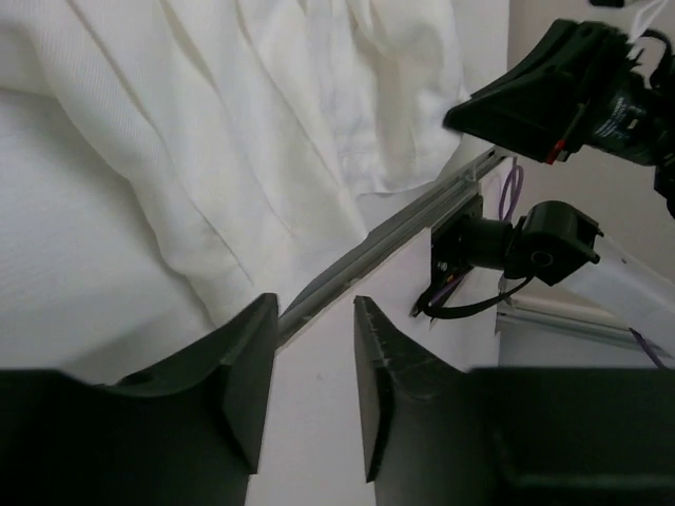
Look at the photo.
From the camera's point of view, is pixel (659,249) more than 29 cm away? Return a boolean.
true
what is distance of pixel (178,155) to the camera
18.4 cm
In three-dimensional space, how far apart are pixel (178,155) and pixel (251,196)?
4.7 cm
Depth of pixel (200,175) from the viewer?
19.6 cm
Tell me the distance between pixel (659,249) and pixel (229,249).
79.6 cm
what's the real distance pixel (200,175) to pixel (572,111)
26.7 cm
